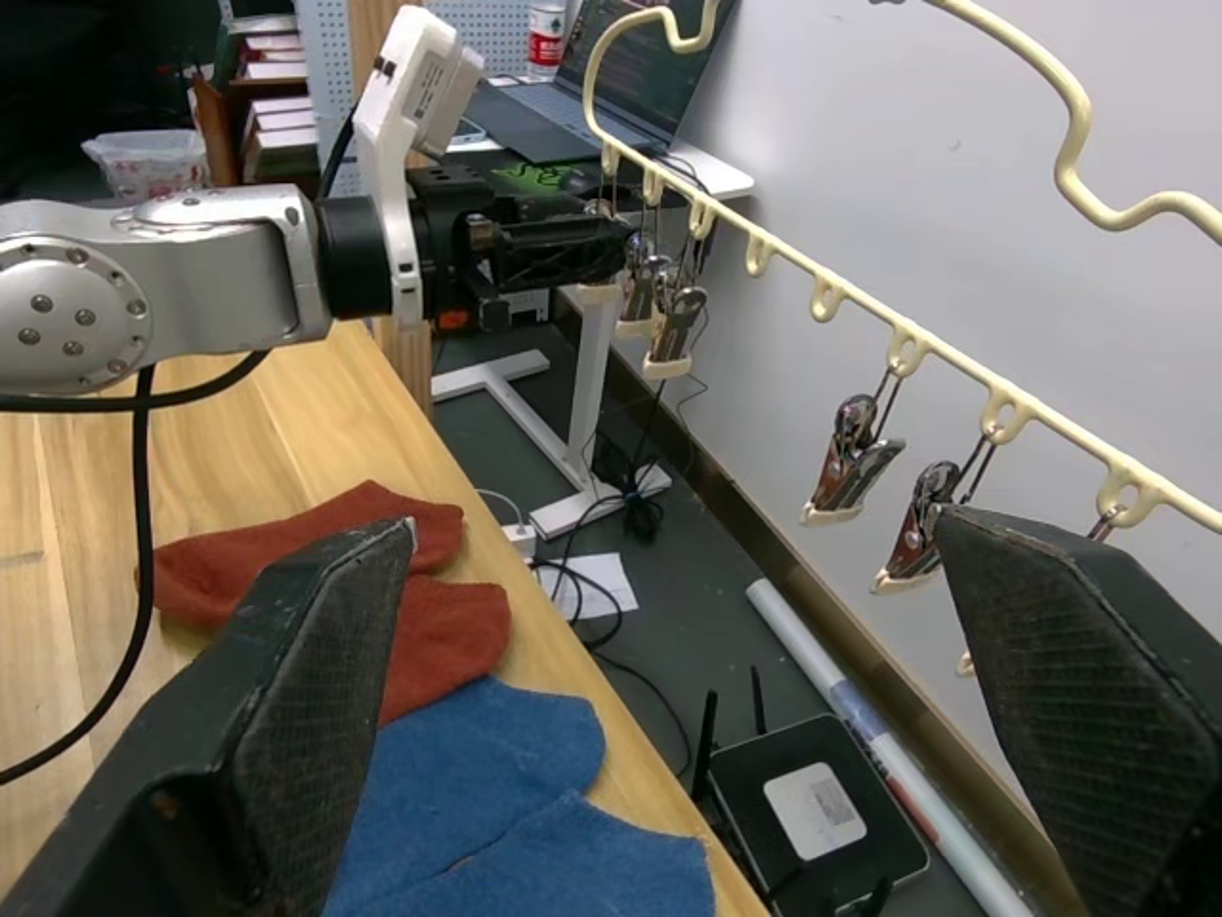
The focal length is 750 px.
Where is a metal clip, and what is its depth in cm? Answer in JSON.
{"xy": [860, 457], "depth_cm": 30.6}
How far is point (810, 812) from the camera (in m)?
1.011
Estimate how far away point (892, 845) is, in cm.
99.4
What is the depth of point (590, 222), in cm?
35.5
